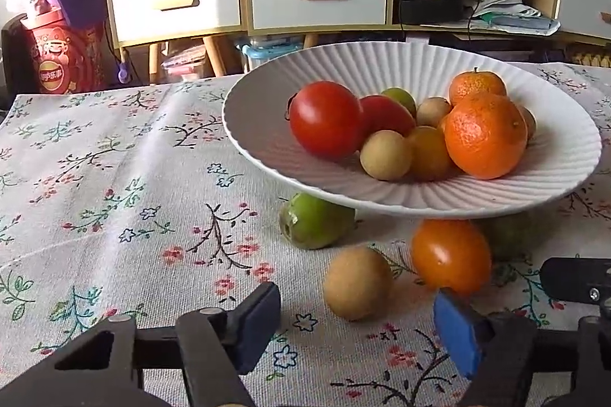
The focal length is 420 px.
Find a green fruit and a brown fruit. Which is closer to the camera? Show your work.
Green fruit: at (316, 220), depth ≈ 17.9 cm
Brown fruit: at (358, 282), depth ≈ 15.0 cm
Comparison: 15.0 < 17.9
Answer: brown fruit
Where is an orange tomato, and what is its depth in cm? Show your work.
Position in the image: (451, 257)
Opposite edges: (410, 256), (491, 258)
Size in the image = √((491 - 410)² + (258 - 256)²) = 81 px
Physical size ≈ 3.3 cm
Depth = focal length × physical size / size in the image = 420 × 3.3 / 81 = 17.1 cm
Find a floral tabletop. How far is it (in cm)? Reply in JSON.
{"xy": [88, 206], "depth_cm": 20.4}
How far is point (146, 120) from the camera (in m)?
0.292
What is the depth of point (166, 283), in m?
0.167
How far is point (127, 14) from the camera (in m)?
0.929
